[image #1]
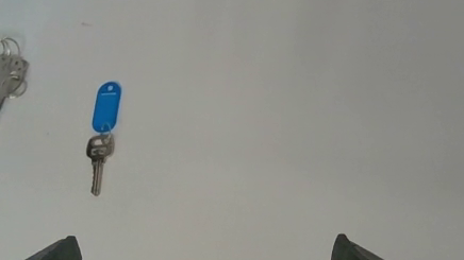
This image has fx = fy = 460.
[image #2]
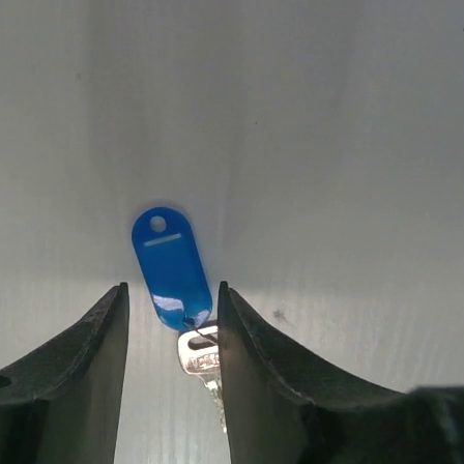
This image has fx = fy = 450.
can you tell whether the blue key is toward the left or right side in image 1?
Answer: Left.
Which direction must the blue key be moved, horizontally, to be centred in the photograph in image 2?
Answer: Right.
